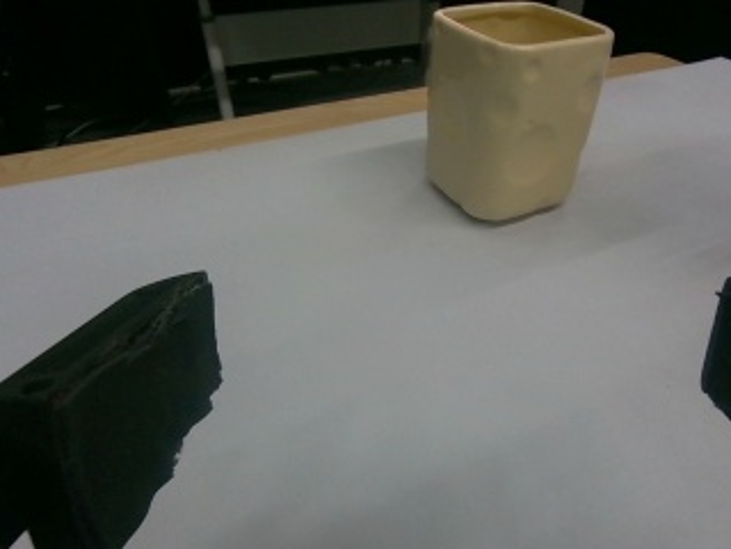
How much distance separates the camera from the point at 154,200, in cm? It's 34.3 cm away.
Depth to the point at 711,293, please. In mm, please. It's about 260 mm away.
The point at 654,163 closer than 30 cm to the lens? Nope
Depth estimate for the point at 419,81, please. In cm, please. The depth is 186.9 cm.
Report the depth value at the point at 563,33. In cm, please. Estimated at 29.1 cm.
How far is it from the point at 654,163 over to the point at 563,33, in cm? Estimated: 14.7 cm.
